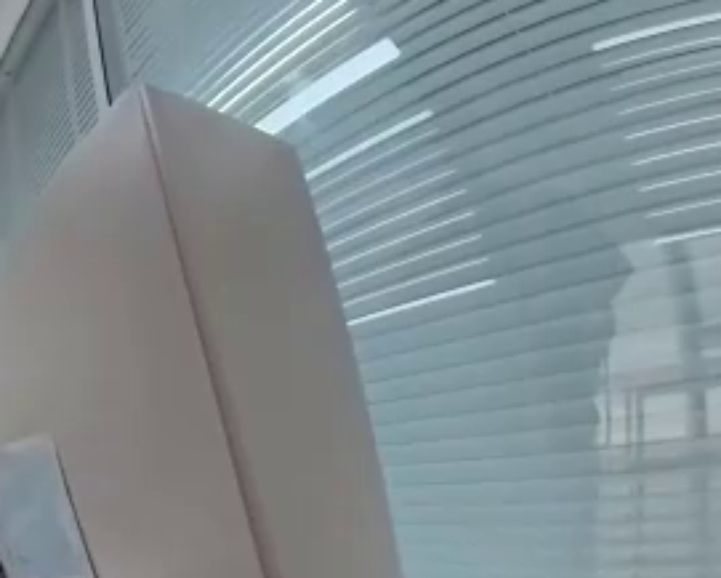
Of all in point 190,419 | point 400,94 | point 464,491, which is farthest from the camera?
point 400,94

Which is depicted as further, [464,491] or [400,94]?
[400,94]

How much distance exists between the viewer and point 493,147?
380mm

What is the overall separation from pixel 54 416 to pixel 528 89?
0.42m

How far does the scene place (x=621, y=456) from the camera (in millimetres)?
314

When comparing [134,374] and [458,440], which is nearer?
[134,374]

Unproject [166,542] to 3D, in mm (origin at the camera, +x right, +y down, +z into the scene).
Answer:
(-38, 50, 64)

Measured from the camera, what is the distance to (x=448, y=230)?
39.6cm

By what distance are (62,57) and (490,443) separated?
3.690 feet

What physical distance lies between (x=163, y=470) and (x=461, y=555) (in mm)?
403

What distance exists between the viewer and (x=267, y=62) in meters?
0.49

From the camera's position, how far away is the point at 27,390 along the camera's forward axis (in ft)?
0.27

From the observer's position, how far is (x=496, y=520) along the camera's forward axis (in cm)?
35.1

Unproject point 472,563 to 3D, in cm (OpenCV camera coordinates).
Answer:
(12.9, 26.6, 35.3)

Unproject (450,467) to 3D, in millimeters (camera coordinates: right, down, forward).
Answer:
(96, 169, 377)

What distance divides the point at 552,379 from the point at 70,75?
1.02 m

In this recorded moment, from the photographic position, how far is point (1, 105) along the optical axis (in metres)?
0.99

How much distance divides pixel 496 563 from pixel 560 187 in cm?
34.7

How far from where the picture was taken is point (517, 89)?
370mm

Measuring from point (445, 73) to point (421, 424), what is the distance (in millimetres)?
339

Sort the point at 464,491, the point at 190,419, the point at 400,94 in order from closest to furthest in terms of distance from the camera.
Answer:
the point at 190,419 < the point at 464,491 < the point at 400,94

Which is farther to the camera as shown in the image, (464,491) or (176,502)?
(464,491)

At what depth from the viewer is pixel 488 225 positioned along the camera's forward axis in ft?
1.25
